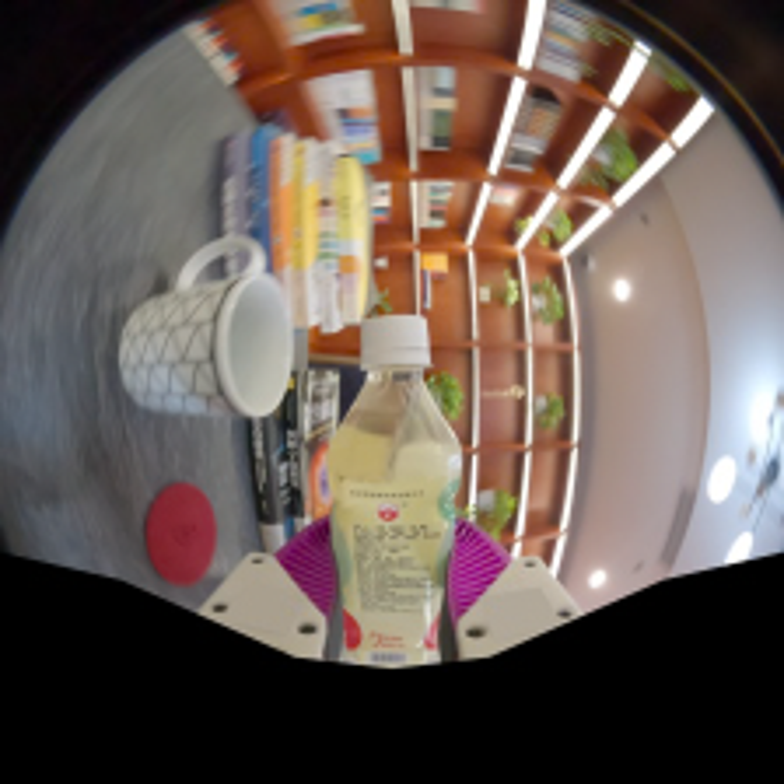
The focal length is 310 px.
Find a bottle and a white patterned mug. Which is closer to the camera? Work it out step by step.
Bottle: pixel (393, 463), depth ≈ 9.6 cm
White patterned mug: pixel (218, 348), depth ≈ 11.6 cm
Compare the depths: 9.6 < 11.6
Answer: bottle
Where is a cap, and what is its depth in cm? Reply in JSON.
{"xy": [386, 341], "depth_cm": 10.6}
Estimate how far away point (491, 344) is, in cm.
227.6
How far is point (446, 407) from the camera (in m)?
2.194
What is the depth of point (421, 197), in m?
1.753
